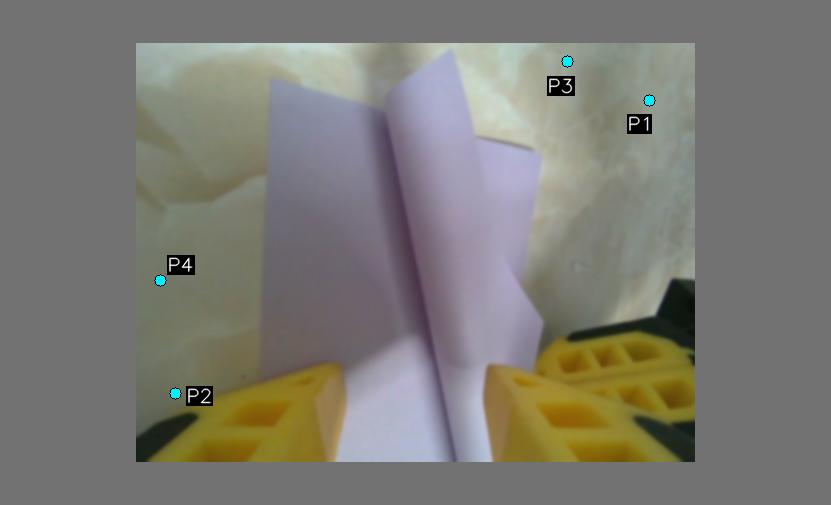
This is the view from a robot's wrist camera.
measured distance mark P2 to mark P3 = 167 millimeters
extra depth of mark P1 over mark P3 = 53 millimeters
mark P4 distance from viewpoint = 66 millimeters
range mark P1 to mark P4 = 237 millimeters
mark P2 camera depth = 71 millimeters
